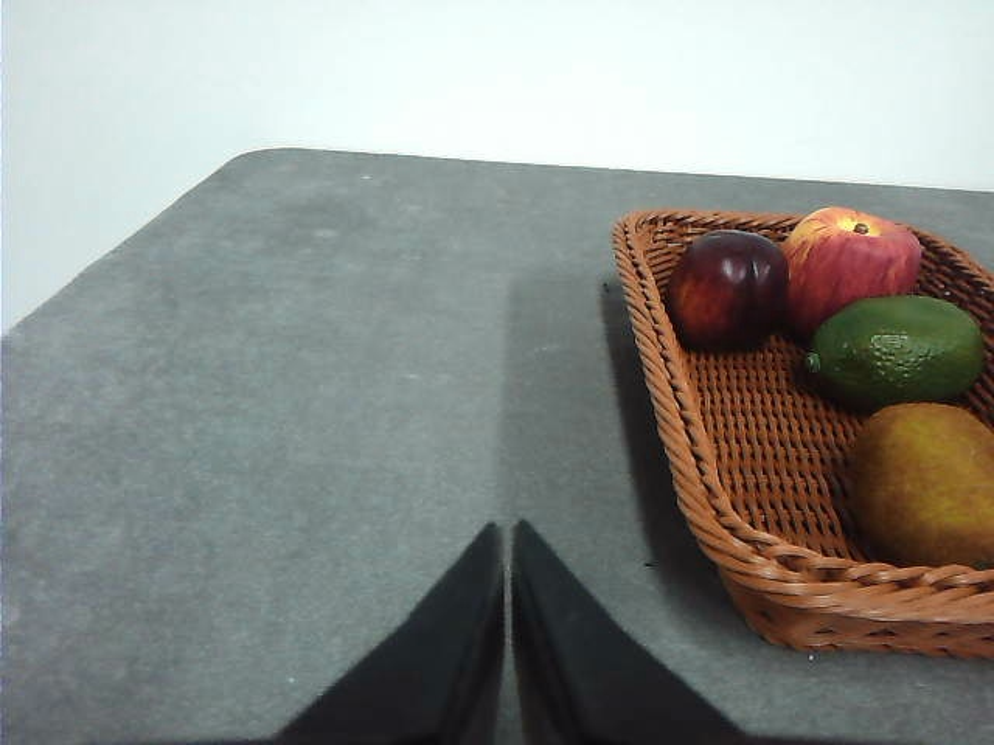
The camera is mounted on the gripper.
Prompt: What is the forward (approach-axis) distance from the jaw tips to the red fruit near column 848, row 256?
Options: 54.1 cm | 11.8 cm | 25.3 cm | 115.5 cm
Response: 25.3 cm

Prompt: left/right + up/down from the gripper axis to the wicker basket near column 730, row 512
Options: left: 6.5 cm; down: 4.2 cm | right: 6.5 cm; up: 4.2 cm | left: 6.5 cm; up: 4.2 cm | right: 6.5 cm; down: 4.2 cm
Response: right: 6.5 cm; down: 4.2 cm

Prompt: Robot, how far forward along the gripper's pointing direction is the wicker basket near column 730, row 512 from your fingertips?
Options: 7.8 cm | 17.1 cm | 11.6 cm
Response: 7.8 cm

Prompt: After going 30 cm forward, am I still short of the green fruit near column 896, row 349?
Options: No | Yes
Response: No

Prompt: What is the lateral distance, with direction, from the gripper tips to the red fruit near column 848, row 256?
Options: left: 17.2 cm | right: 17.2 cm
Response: right: 17.2 cm

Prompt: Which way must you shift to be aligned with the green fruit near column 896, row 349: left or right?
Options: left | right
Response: right

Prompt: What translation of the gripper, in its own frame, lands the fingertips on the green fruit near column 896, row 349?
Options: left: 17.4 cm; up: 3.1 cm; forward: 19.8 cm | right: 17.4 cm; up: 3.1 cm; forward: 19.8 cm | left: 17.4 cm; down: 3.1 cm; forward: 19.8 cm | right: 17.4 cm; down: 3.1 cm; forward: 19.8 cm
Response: right: 17.4 cm; down: 3.1 cm; forward: 19.8 cm

